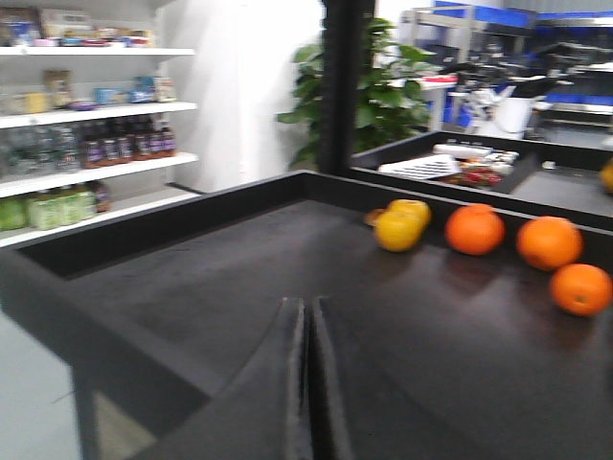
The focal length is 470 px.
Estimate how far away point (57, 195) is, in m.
2.35
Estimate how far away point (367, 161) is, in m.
1.43
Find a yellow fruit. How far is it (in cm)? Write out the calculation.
Location: (397, 229)
Edges: (374, 231), (421, 231)
Span in the image = 421 - 374 = 47 px
Real span ≈ 8.9 cm
Depth = focal length × real span / span in the image = 470 × 8.9 / 47 = 89.0 cm
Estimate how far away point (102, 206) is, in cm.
257.1
